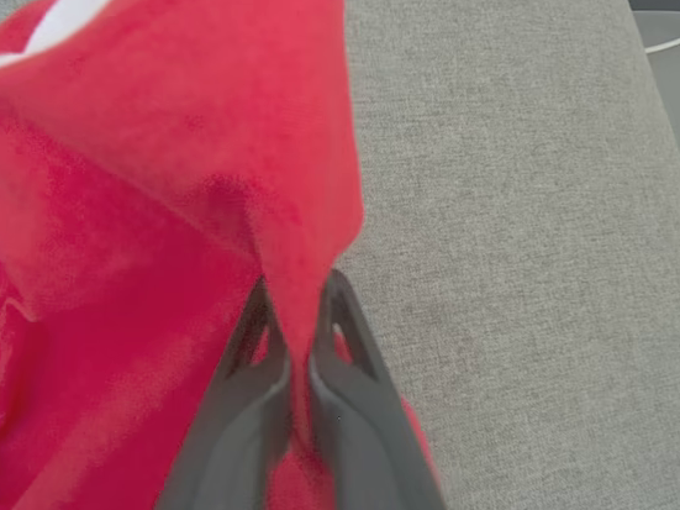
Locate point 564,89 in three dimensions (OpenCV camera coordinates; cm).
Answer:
(9.5, -7.0, 25.7)

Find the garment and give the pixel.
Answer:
(125,188)

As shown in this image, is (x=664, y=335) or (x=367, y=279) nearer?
(x=367, y=279)

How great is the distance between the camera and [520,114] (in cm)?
24.5

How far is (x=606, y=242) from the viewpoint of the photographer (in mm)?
243

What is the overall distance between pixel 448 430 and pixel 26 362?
0.431 feet

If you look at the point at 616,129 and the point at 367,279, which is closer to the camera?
the point at 367,279

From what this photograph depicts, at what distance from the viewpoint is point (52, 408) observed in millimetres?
139

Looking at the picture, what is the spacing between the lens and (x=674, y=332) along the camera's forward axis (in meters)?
0.242

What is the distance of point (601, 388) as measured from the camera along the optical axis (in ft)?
0.743

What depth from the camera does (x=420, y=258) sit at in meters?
0.216

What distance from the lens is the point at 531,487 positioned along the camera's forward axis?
21.0 cm

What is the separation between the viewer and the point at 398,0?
0.242 metres

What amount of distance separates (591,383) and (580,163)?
0.087 metres

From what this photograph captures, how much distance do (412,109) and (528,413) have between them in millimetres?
117

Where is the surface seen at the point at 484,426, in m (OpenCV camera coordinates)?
(0.048, 0.058, 0.210)

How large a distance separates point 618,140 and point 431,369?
134 mm

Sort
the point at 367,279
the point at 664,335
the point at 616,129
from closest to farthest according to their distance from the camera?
the point at 367,279 → the point at 664,335 → the point at 616,129
